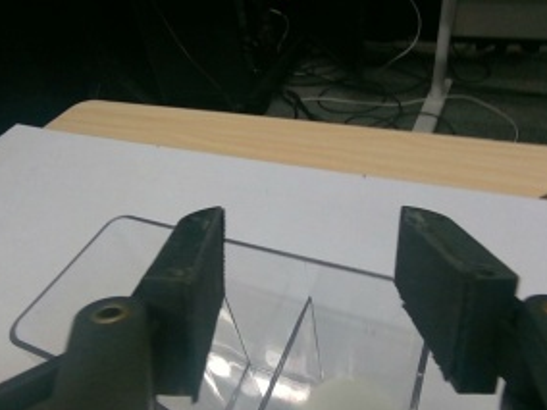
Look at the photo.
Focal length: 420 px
camera range to the box at pixel [58, 293]: 0.9 ft
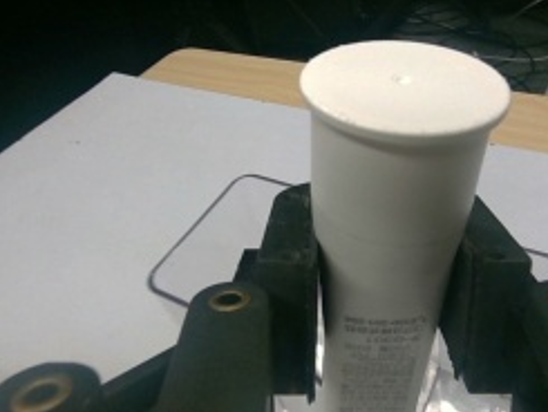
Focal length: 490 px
camera range to the white capped tube at pixel [399, 229]: 0.2 ft
